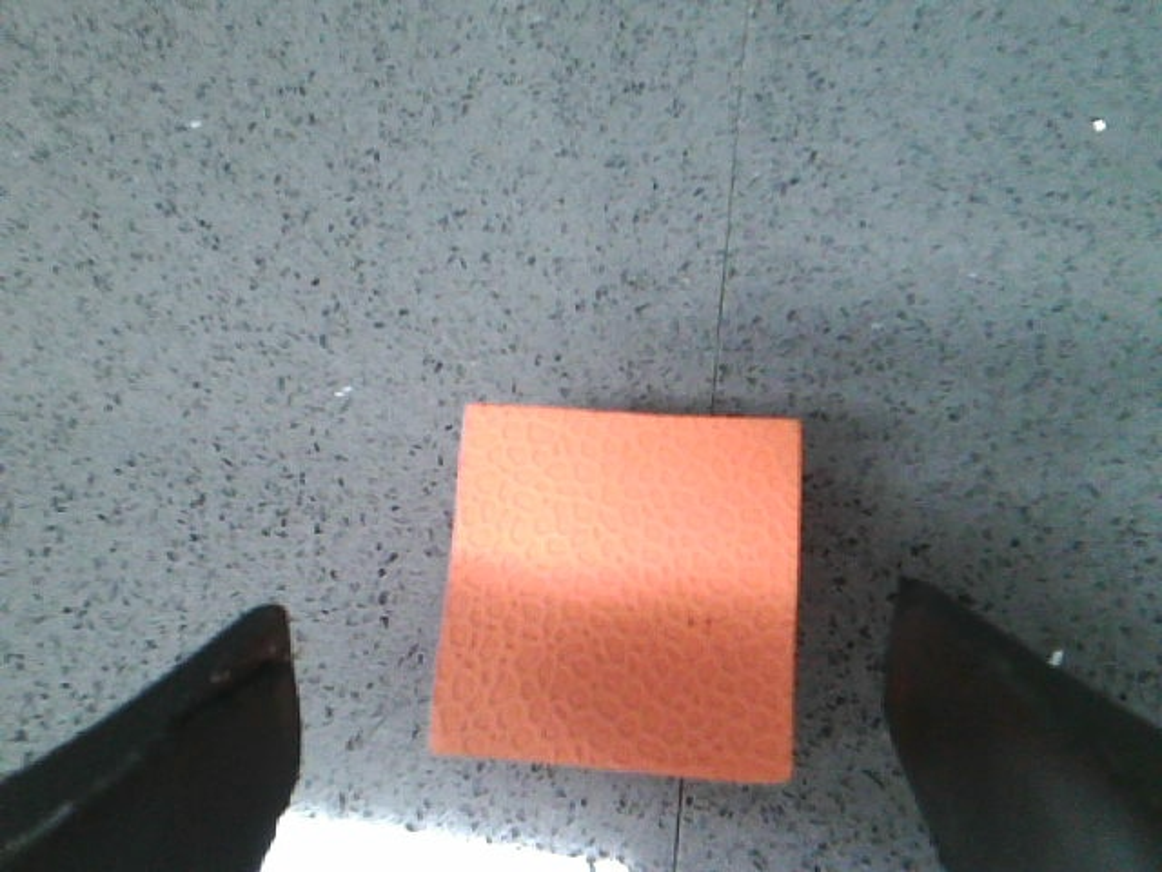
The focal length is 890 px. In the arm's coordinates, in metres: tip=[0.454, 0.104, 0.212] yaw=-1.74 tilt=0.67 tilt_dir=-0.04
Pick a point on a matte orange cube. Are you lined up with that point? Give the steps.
Matte orange cube: pixel (621, 589)
Where the gripper would land if lowered straight down: (618, 668)
Error right in the image ≈ 0.001 m
Error up in the image ≈ 0.012 m
Image right, in the arm's axes = (cos(yaw), sin(yaw)) = (cos(-1.74), sin(-1.74)) = (-0.168, -0.986)
Image up, in the arm's axes = (-sin(yaw), cos(yaw)) = (0.986, -0.168)
Move = error right · image right + error up · image up = 0.001 · (-0.168, -0.986) + 0.012 · (0.986, -0.168) = (0.012, -0.003) m
New position = tip + move = (0.454, 0.104) + (0.012, -0.003) = (0.466, 0.101) m
Length of the move = √(0.012² + (-0.003)²) = 0.012 m
Lined up (within 0.02 m)? 0.012 < 0.02, so yes
